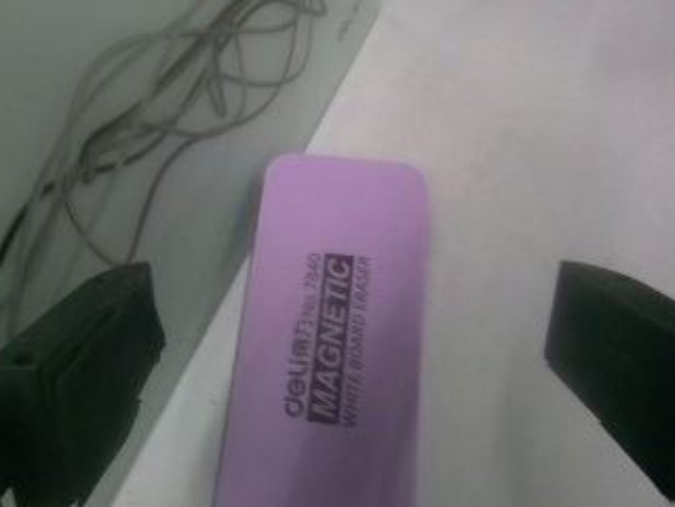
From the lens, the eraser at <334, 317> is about 5.1 in away.
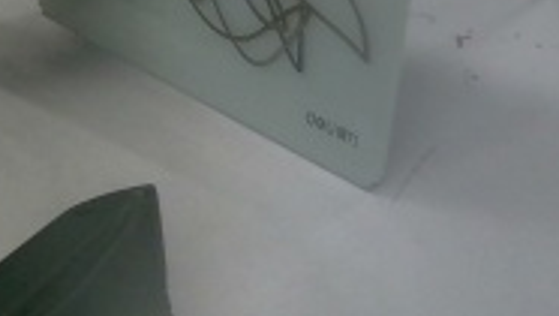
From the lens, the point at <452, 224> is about 7.1 in away.
